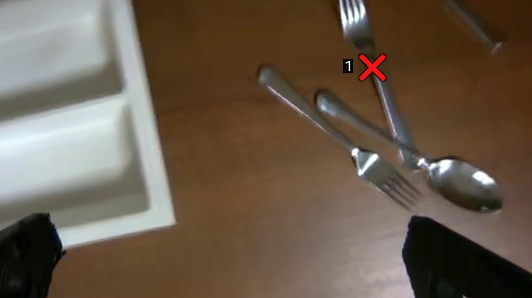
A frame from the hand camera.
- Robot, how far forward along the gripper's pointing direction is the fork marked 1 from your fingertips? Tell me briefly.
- 272 mm or so.
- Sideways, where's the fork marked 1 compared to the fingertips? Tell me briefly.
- Should be 142 mm to the right.
